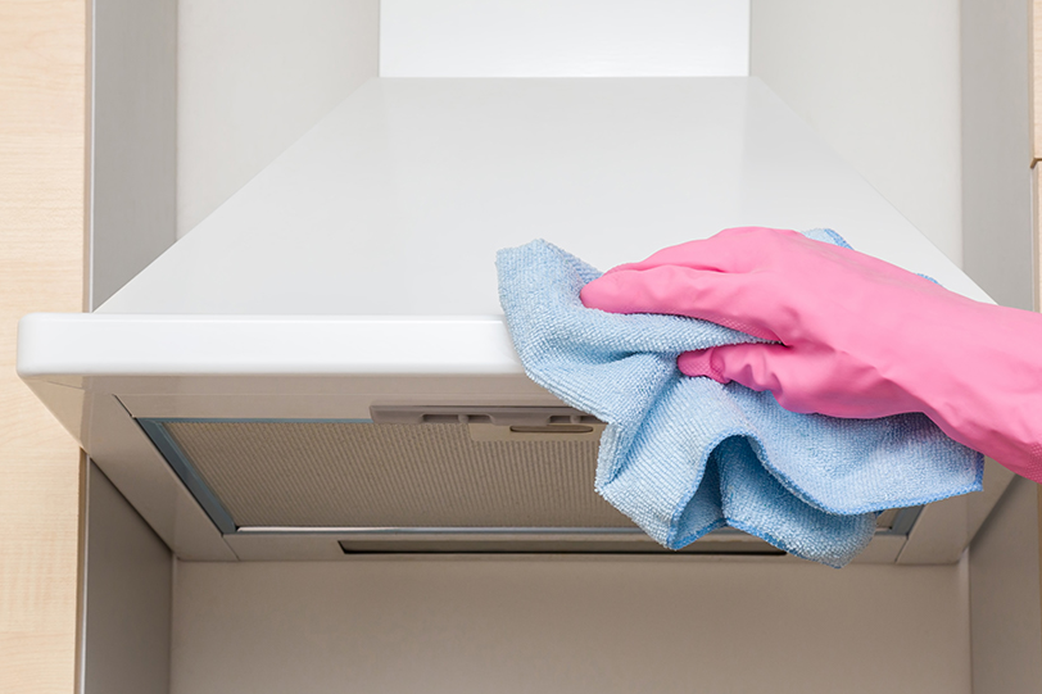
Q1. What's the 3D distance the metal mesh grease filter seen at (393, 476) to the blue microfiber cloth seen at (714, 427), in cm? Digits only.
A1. 30.8

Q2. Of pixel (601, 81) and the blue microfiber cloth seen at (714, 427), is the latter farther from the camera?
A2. nope

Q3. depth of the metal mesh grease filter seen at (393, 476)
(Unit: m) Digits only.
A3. 0.922

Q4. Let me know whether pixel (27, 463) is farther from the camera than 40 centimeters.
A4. yep

